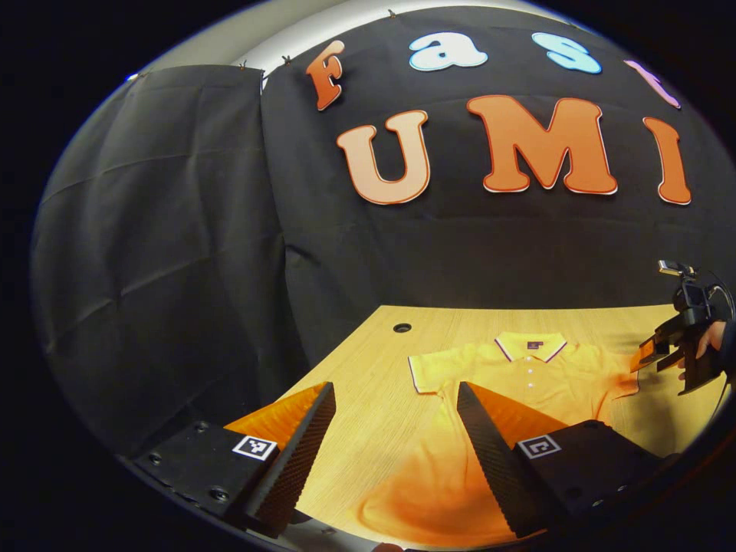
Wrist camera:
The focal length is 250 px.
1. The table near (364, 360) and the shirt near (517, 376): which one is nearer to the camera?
shirt
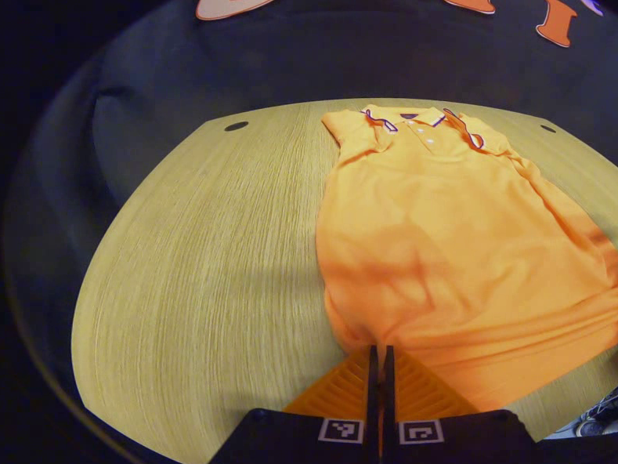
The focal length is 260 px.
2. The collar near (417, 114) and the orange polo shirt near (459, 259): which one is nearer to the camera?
orange polo shirt
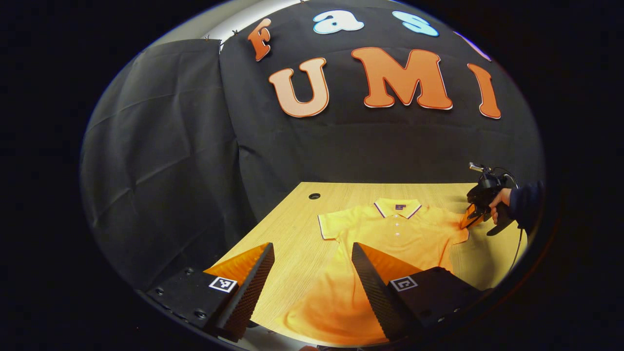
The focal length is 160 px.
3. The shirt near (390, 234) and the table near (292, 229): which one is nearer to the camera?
shirt
